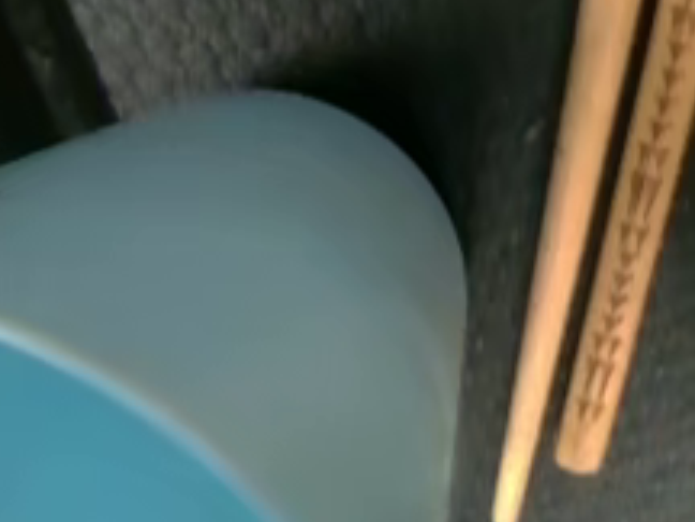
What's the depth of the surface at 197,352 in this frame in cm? It's about 8.2 cm away.
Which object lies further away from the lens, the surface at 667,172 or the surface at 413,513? The surface at 667,172 is more distant.
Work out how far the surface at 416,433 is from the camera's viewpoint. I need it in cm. Depth: 10.3 cm.
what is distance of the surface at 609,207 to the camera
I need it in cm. Roughly 13.8 cm.
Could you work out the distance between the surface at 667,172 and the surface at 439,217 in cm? Best guess: 3.2 cm.
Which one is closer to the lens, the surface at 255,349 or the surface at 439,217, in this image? The surface at 255,349 is nearer the lens.
